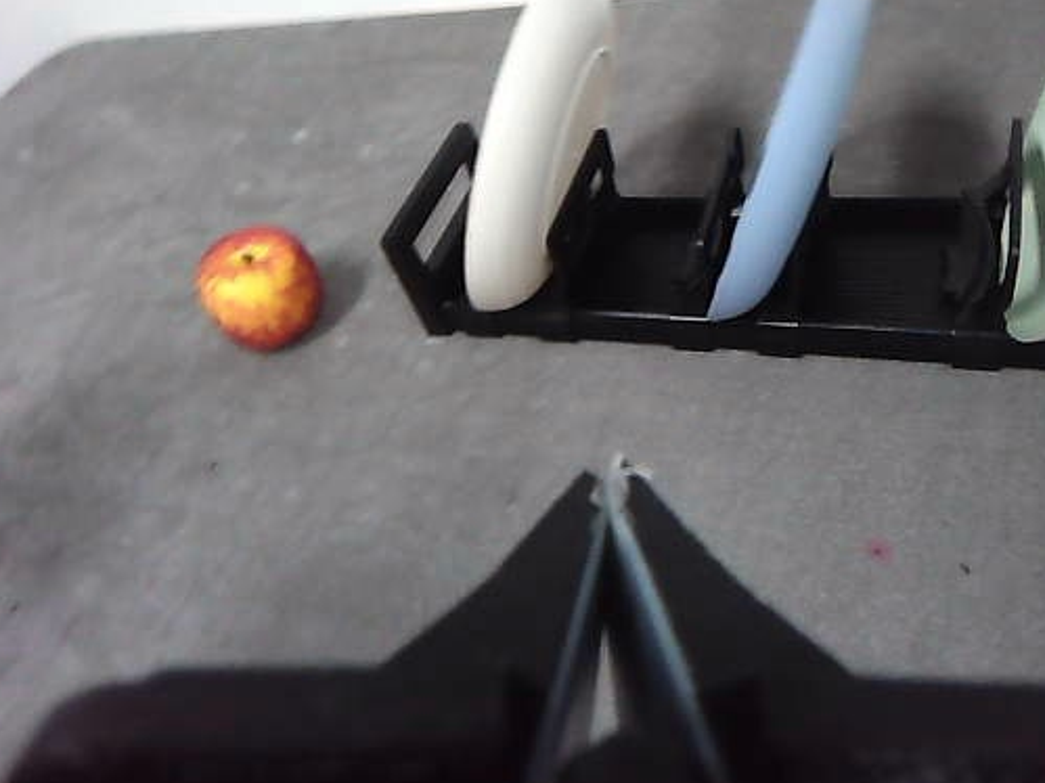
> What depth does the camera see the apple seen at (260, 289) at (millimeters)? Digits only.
565
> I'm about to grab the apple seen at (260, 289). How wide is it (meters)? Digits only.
0.068
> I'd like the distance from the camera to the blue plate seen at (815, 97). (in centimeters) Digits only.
38.8
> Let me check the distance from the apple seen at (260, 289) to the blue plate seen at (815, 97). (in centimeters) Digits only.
35.2
